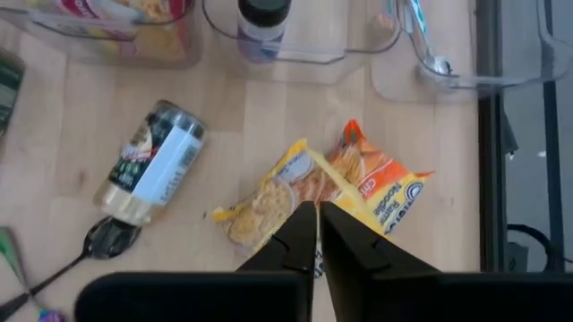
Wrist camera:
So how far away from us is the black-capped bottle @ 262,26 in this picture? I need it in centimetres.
Estimated at 24.0 centimetres.
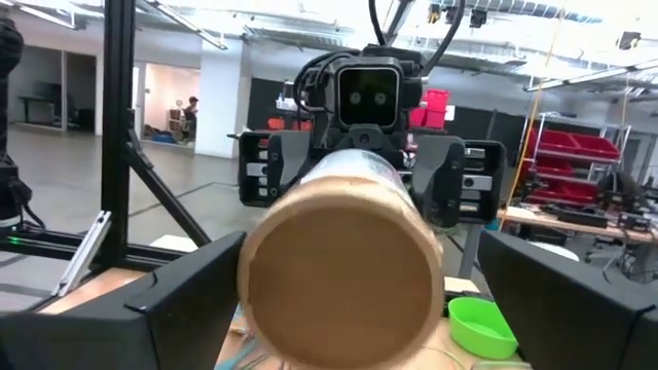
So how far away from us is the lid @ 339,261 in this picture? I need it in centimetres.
Estimated at 9.4 centimetres.
